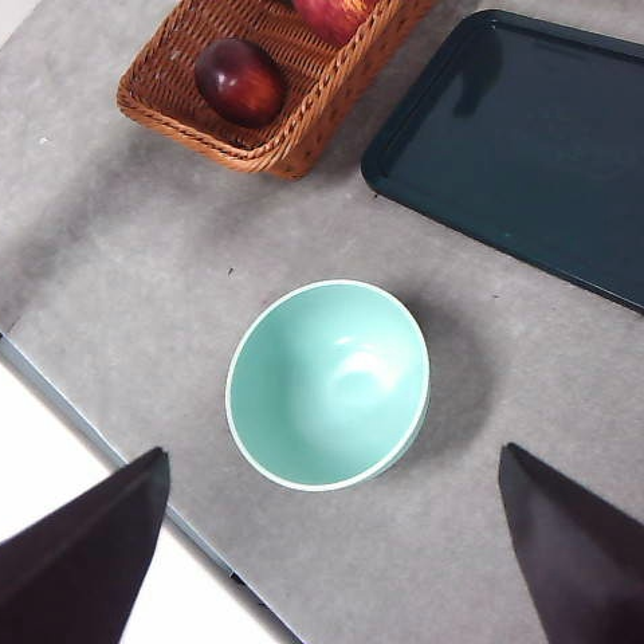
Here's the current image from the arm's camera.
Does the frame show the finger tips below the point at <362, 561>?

no

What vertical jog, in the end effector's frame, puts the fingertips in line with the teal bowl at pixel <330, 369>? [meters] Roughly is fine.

0.10 meters down

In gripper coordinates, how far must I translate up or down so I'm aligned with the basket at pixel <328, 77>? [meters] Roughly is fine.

0.08 meters up

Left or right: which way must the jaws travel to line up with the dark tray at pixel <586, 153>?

right

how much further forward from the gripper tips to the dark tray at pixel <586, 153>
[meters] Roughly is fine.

~0.29 meters

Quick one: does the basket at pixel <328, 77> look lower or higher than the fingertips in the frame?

higher

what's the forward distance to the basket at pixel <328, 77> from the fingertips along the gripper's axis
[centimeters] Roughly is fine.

~33 centimeters

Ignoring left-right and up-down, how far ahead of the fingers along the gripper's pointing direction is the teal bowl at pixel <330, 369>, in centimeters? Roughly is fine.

~25 centimeters

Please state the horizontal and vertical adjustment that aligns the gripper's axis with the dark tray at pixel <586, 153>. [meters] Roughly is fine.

0.16 meters right / 0.03 meters up

